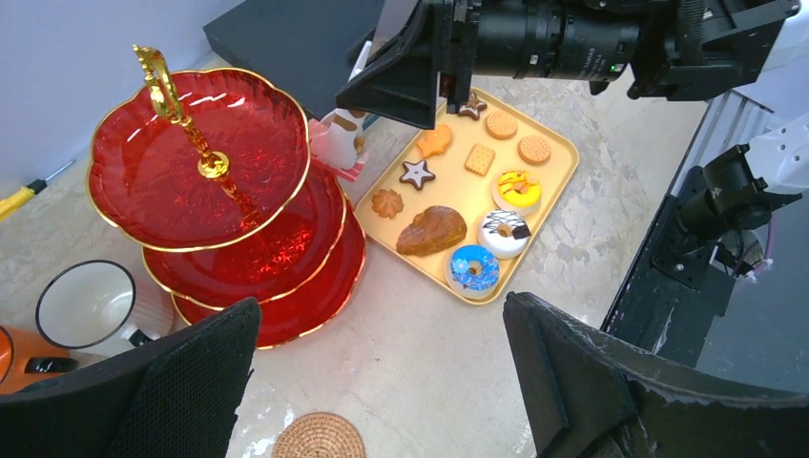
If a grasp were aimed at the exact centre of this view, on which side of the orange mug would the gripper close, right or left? right
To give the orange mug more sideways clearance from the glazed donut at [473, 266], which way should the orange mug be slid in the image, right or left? left
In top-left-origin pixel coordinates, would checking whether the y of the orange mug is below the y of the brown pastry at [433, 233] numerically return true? no
